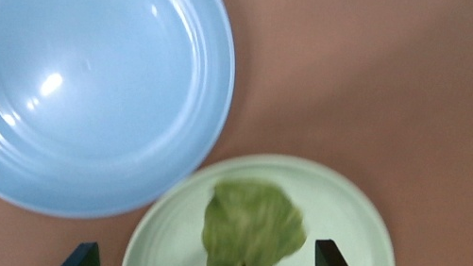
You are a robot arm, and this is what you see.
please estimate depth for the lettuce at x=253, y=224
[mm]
roughly 249 mm
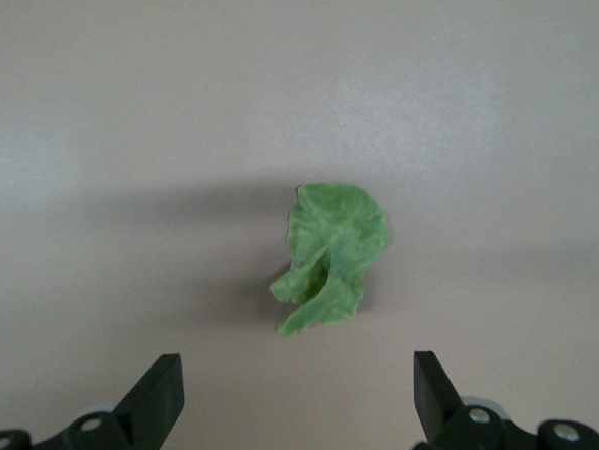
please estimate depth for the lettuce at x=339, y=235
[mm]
roughly 311 mm
